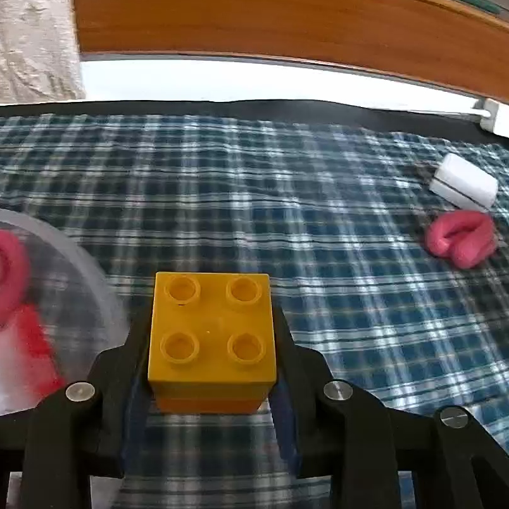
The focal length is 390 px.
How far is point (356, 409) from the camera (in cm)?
6.9
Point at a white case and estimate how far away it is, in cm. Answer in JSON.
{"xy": [465, 184], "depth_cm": 29.2}
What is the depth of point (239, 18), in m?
0.364
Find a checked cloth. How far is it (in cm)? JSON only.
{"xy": [243, 182], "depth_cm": 30.5}
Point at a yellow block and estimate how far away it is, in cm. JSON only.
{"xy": [211, 336], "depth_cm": 9.3}
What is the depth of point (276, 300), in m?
0.219
